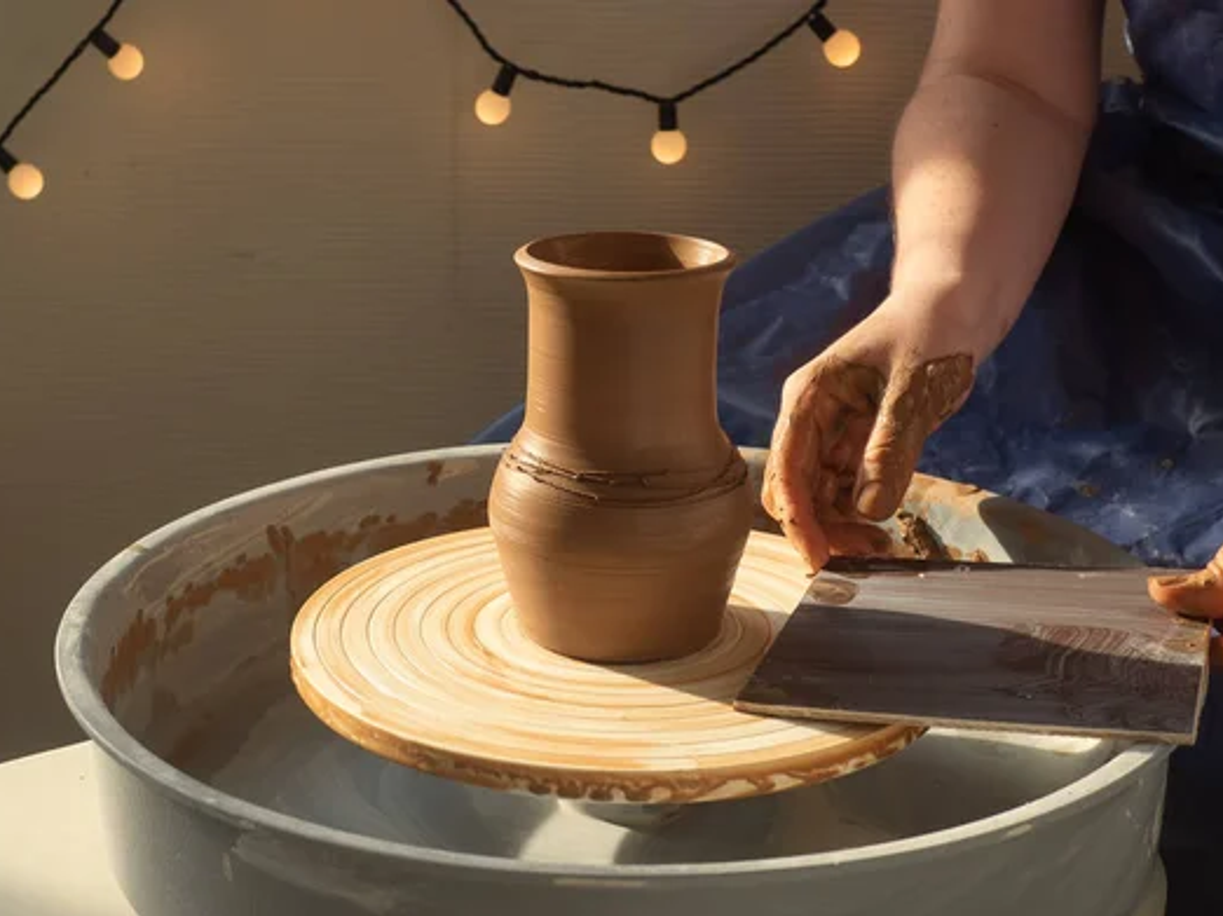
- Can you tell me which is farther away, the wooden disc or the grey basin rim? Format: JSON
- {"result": "wooden disc"}
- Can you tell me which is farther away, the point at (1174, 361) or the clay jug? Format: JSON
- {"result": "point at (1174, 361)"}
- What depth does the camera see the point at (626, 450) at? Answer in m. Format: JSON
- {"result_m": 1.28}
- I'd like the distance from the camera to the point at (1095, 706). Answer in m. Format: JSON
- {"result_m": 1.24}
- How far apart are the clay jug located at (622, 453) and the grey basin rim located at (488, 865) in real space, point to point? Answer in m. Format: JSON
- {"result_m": 0.26}
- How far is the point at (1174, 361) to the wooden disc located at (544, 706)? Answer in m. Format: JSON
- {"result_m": 0.53}
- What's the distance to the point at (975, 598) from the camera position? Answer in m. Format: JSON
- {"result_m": 1.36}
